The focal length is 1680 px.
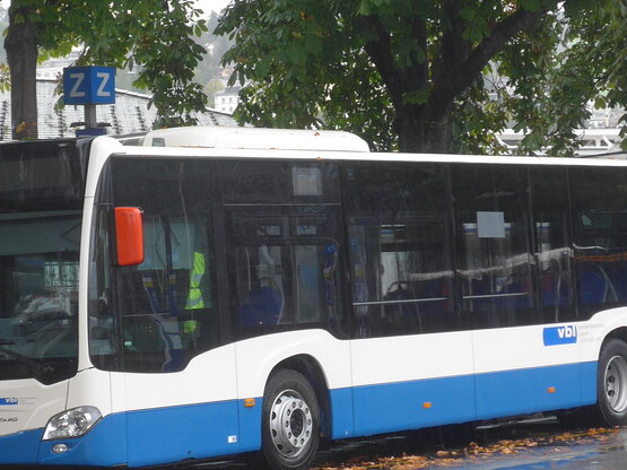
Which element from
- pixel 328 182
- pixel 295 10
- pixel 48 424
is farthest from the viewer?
pixel 295 10

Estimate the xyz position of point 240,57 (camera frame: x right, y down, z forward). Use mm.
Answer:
(-1084, -2626, 24850)

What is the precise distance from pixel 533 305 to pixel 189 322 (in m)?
5.34

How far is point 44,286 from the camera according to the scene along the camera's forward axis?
14039 mm

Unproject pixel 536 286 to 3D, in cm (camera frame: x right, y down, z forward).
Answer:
(247, 57, 1874)

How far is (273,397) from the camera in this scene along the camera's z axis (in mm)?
15502

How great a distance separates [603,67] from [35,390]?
20.1m

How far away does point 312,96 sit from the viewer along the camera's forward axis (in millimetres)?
26740

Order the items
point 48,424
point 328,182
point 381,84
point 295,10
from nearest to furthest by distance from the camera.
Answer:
point 48,424 < point 328,182 < point 295,10 < point 381,84

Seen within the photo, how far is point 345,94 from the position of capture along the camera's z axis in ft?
91.0

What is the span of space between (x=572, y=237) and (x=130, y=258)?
7148 mm

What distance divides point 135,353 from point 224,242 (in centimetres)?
155

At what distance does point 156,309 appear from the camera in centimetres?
1438

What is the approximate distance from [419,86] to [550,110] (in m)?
8.70

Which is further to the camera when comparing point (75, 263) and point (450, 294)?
point (450, 294)

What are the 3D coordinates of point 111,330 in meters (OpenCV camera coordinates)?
(-1.68, 0.79, 13.94)

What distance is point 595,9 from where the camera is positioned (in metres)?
25.0

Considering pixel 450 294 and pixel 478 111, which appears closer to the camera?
pixel 450 294

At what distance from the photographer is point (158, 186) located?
14.6m

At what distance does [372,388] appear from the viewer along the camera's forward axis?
16.5 m

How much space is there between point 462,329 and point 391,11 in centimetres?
580

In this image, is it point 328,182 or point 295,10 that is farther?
point 295,10

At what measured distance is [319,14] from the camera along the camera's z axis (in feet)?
75.0
